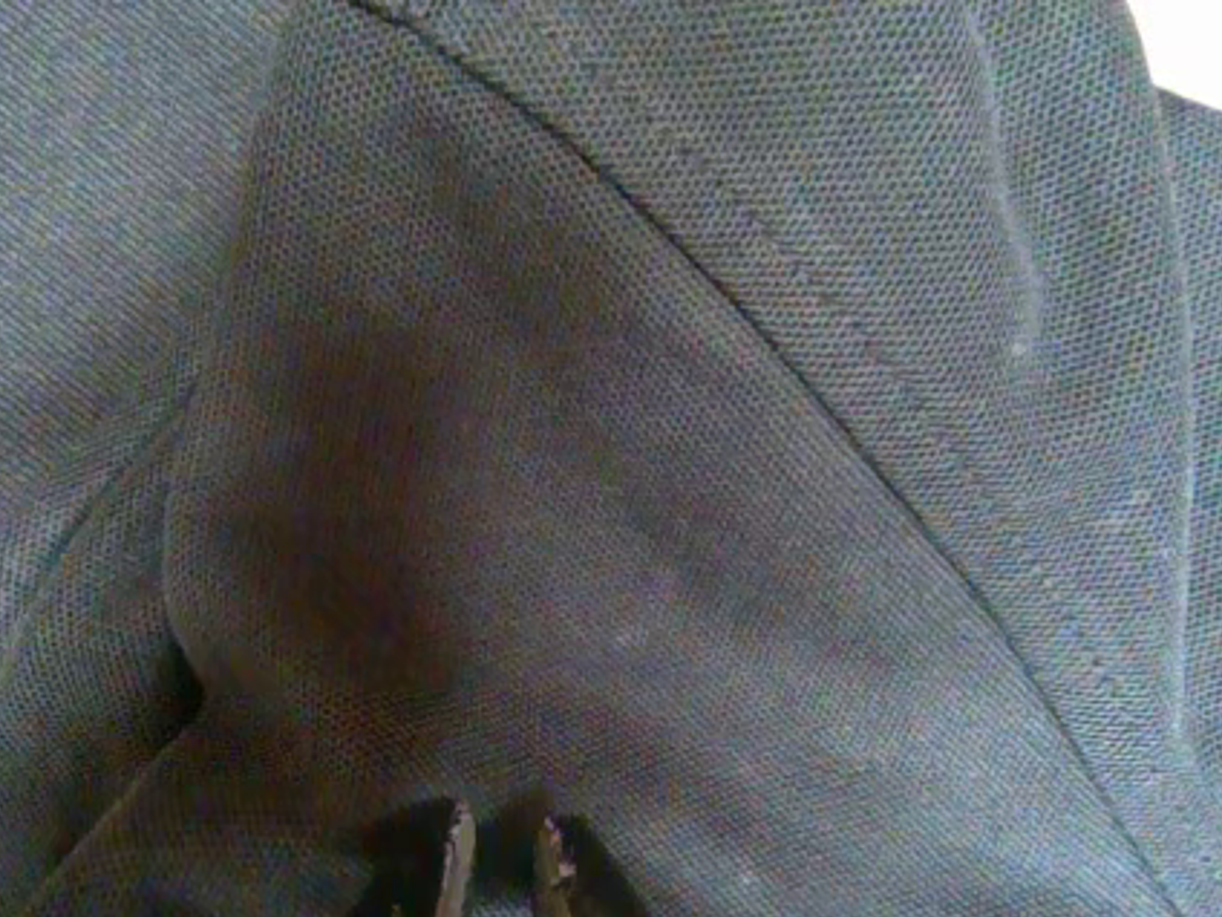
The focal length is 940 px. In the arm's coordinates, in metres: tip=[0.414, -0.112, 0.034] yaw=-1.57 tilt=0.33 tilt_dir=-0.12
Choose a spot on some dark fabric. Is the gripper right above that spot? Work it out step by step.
Dark fabric: pixel (675, 416)
Spot straight below the gripper: (498, 807)
Gap right in the image ≈ 0.019 m
Gap up in the image ≈ 0.044 m
Image right, in the arm's axes = (cos(yaw), sin(yaw)) = (cos(-1.57), sin(-1.57)) = (0.001, -1.000)
Image up, in the arm's axes = (-sin(yaw), cos(yaw)) = (1.000, 0.001)
Move = gap right · image right + gap up · image up = 0.019 · (0.001, -1.000) + 0.044 · (1.000, 0.001) = (0.044, -0.019) m
Goal = tip + move = (0.414, -0.112) + (0.044, -0.019) = (0.458, -0.131) m
Length of the move = √(0.044² + (-0.019)²) = 0.048 m
Lined up (within 0.02 m)? 0.048 ≥ 0.02, so no
